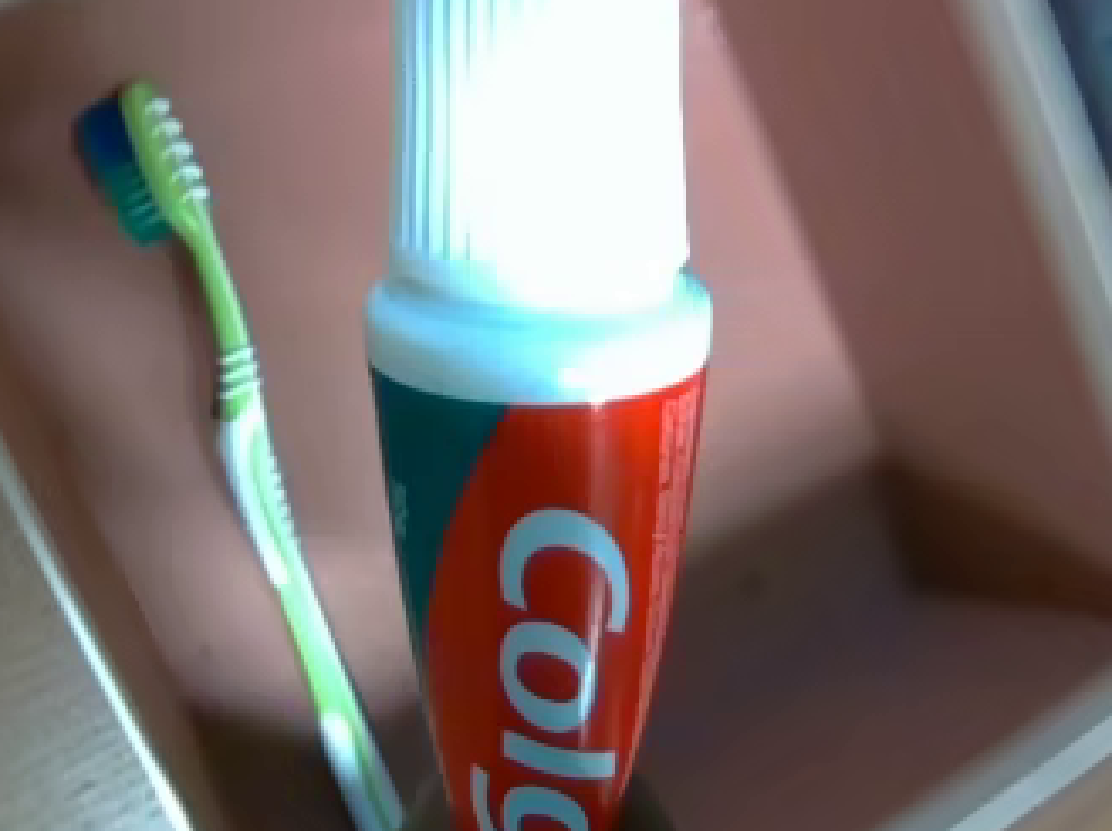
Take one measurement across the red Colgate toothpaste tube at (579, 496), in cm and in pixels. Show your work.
Physical size: about 1.8 cm
Endpoints: (390, 496), (687, 496)
Apparent size = 687 - 390 = 297 px
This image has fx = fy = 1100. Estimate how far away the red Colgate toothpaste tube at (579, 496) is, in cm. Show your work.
Distance = focal length * physical size / apparent size = 1100 * 1.8 / 297 = 6.7 cm
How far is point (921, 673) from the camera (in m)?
0.264
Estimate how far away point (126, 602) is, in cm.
23.3
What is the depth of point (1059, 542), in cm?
24.8
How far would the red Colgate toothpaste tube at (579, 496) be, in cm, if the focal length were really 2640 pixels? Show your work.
Distance = focal length * physical size / apparent size = 2640 * 1.8 / 297 = 16.0 cm
